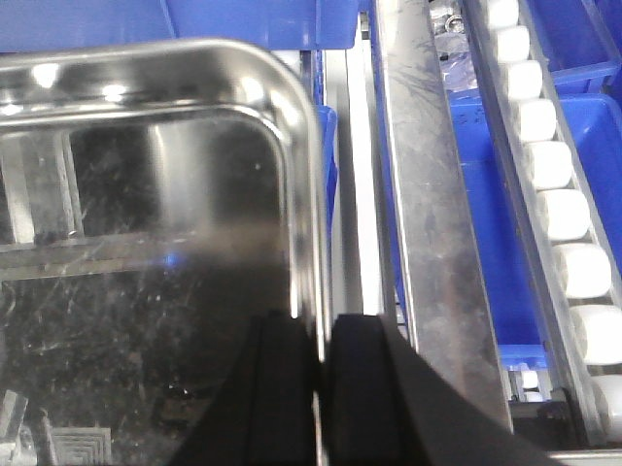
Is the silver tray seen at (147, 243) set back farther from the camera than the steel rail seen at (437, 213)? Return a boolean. false
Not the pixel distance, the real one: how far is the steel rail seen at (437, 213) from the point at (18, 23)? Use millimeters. ~311 millimeters
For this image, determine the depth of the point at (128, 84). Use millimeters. That's 178 millimeters.
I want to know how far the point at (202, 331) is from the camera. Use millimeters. Roughly 178 millimeters.
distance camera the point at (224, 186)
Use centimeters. 18.4 centimeters.
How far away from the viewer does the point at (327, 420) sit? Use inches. About 3.8 inches from the camera.
